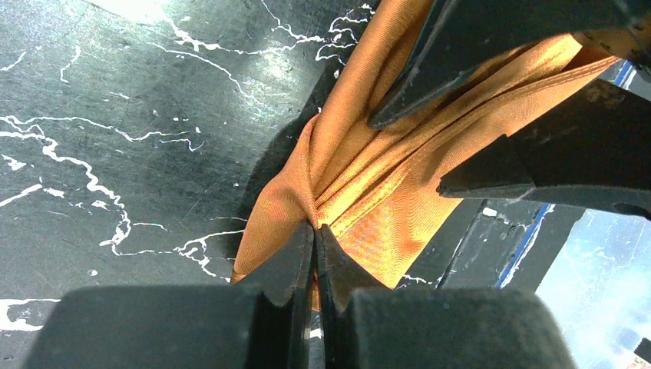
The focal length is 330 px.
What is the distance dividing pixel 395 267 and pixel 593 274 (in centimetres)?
29.3

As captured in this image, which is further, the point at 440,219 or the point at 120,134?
the point at 440,219

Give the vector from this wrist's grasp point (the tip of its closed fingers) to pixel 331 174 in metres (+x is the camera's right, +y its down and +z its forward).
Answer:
(0.008, -0.024, 0.007)

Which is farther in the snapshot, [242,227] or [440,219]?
[440,219]

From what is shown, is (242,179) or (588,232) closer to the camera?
(242,179)

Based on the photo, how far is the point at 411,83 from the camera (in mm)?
117

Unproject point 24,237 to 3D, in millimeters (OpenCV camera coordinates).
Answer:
(-112, 19, 125)

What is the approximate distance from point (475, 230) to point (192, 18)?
21.7 cm

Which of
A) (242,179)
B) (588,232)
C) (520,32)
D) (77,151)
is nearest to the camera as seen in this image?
(520,32)

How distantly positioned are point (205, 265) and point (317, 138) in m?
0.08

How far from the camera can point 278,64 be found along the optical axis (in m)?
0.14

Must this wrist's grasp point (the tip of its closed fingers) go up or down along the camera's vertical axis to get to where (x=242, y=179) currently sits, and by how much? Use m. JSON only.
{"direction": "up", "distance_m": 0.021}

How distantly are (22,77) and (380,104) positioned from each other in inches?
5.14

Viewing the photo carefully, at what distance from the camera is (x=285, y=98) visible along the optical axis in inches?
5.75

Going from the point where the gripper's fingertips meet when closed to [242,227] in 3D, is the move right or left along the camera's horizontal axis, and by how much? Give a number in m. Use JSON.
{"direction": "left", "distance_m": 0.035}

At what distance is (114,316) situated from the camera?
0.03 meters

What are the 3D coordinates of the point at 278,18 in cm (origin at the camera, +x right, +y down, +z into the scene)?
(-1.7, -6.8, 13.3)

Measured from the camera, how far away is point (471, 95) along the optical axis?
0.16m

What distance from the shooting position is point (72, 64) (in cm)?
11.2

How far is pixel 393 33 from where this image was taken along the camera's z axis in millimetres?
139

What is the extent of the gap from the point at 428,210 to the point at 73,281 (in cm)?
16.9

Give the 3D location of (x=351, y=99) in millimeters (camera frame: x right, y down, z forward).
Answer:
(14, -37, 140)

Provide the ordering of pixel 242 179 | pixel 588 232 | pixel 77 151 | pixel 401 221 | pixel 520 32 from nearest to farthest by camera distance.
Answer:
1. pixel 520 32
2. pixel 77 151
3. pixel 242 179
4. pixel 401 221
5. pixel 588 232

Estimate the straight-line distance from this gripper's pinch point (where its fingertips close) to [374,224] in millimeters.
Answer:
37

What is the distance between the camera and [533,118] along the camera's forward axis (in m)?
0.17

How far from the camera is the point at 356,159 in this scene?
158 mm

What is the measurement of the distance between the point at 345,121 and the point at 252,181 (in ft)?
0.17
